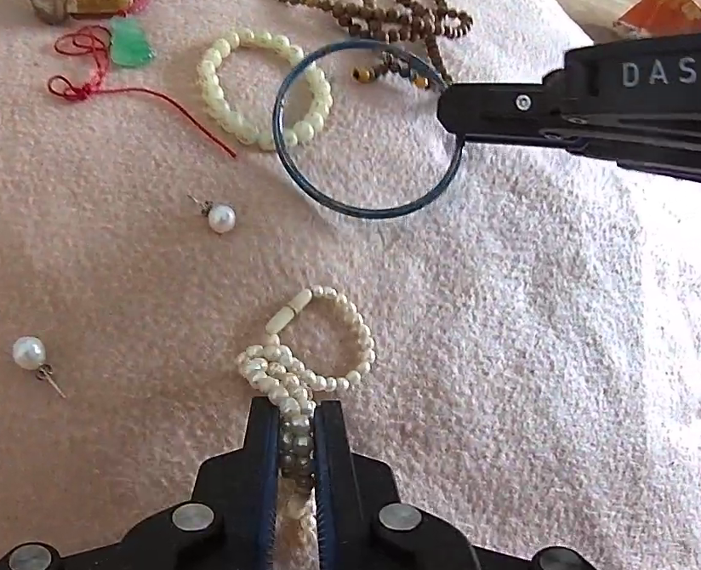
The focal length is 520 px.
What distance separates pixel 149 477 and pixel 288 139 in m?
0.125

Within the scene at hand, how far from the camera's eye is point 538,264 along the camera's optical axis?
0.209 meters

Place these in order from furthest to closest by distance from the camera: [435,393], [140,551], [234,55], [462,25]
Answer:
1. [462,25]
2. [234,55]
3. [435,393]
4. [140,551]

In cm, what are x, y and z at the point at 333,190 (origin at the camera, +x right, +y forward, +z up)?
(-0.6, 18.5, 3.4)

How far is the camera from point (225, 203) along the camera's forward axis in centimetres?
16.5

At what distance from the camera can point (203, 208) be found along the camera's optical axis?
16.1 centimetres

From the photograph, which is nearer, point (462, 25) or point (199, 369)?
point (199, 369)

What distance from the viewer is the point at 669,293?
242 millimetres

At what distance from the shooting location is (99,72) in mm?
169

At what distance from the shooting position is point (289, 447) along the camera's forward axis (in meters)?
0.119

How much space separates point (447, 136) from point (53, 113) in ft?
0.533

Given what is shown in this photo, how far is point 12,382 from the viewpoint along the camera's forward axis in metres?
0.113

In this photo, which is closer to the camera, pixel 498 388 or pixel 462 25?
pixel 498 388

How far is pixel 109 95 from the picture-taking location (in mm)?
167

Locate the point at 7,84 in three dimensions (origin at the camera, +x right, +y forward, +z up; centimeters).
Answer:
(-12.5, 15.3, 7.5)

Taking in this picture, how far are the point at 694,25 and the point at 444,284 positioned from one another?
63.30 inches

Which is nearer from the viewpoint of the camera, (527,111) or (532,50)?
(527,111)

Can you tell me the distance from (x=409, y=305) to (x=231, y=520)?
0.349ft

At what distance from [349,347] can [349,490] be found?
70mm

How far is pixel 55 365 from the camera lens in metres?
0.121

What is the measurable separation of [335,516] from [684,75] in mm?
110

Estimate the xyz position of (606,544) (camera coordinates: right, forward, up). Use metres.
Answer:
(0.096, 0.159, -0.094)

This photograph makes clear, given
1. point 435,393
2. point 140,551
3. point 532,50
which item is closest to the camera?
point 140,551
